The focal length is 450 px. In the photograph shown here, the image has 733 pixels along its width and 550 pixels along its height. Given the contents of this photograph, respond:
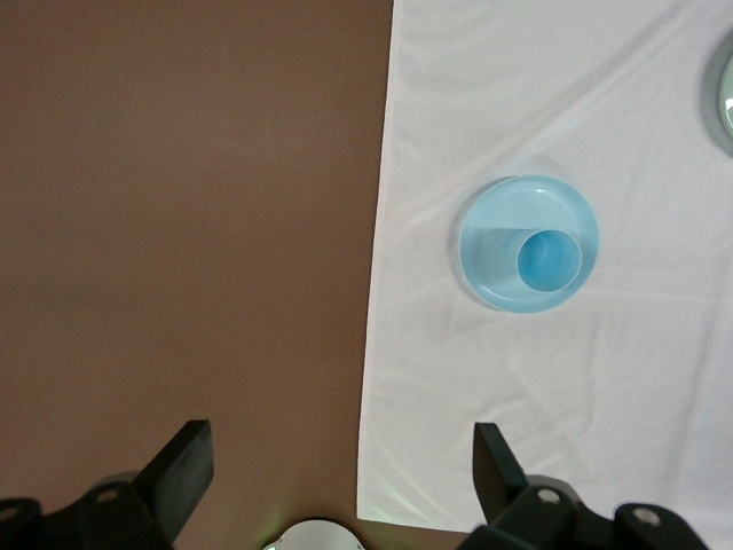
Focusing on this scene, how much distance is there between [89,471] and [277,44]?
0.695 m

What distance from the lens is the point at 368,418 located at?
0.660 metres

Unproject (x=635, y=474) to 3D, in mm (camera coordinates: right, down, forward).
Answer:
(401, 295, 665)

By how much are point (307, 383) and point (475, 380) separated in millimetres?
245

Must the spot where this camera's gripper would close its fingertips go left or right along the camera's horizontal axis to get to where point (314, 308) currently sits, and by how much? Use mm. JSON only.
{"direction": "left", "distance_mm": 68}

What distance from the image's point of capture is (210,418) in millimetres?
667

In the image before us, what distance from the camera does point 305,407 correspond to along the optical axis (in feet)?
2.161

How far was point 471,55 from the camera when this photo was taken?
55.0cm

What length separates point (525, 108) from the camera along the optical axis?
0.561 m

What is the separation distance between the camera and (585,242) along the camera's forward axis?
59.3 cm

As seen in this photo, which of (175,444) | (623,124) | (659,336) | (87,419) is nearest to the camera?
(175,444)

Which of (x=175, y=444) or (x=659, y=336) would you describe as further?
(x=659, y=336)

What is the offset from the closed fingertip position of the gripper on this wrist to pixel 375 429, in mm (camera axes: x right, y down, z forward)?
(18, 161, 499)

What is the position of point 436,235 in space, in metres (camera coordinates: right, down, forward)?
(0.090, -0.060, 0.599)

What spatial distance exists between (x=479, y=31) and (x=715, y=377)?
579mm

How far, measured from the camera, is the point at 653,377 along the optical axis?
63.2cm

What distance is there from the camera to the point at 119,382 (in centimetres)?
65.8

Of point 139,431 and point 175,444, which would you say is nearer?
point 175,444

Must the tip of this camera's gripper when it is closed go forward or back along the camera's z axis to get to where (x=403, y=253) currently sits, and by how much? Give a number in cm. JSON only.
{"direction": "forward", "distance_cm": 44.1}

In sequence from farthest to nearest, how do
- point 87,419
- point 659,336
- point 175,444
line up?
point 87,419 → point 659,336 → point 175,444

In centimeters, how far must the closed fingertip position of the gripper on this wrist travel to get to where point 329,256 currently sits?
45.8

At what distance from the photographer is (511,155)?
1.885 ft

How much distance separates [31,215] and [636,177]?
2.686 ft

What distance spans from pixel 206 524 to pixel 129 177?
548mm

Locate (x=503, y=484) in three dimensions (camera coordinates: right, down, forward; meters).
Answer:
(0.034, 0.053, 0.114)

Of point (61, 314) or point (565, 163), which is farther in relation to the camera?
point (61, 314)

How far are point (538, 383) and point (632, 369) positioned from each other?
134mm
